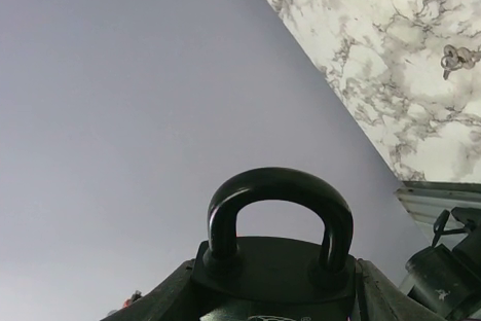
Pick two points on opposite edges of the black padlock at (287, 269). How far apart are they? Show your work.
Physical size ≈ 5.2 cm
Endpoints: (198, 253), (354, 282)
Size in pixels = √((354 - 198)² + (282 - 253)²) = 159 px
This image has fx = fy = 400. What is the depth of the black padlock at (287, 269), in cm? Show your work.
Depth = focal length · physical size / size in pixels = 400 · 5.2 / 159 = 13.1 cm
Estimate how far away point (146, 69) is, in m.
0.674
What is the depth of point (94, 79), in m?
0.662
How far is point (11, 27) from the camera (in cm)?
63.4
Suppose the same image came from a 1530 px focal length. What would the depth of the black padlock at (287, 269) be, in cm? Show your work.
Depth = focal length · physical size / size in pixels = 1530 · 5.2 / 159 = 50.0 cm
